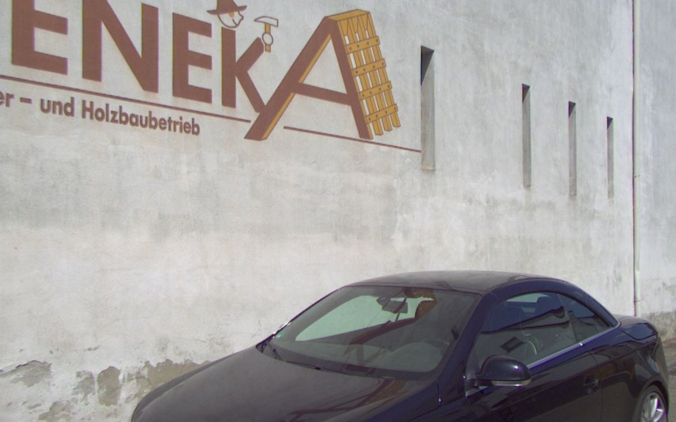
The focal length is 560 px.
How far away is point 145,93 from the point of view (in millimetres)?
3798

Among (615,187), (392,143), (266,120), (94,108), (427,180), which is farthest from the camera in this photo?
(615,187)

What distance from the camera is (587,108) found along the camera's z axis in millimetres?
8363

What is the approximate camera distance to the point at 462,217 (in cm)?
618

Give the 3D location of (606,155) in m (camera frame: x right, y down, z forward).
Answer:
(3.98, -0.78, 8.74)

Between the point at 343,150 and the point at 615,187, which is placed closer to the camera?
the point at 343,150

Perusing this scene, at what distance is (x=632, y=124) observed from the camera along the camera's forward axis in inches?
370

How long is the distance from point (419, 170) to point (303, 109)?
1.55 meters

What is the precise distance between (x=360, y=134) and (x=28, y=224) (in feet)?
9.70

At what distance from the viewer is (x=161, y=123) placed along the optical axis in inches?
151

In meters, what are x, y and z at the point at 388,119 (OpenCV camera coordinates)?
(0.47, -0.83, 5.41)

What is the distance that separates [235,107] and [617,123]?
275 inches

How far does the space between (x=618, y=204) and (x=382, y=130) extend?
5.29 m

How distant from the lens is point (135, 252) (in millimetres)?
3640

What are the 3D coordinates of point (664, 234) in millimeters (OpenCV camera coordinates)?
(5630, 413, 10175)

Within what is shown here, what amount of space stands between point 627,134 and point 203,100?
7.63 meters

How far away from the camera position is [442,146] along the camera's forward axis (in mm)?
6019

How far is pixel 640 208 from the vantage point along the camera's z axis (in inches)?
370

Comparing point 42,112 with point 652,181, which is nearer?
point 42,112

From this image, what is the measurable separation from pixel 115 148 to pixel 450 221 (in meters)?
3.63

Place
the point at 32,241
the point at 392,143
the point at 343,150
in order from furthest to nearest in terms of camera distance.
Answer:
the point at 392,143 → the point at 343,150 → the point at 32,241

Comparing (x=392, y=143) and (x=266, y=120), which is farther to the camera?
(x=392, y=143)

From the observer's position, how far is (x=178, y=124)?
3979 mm
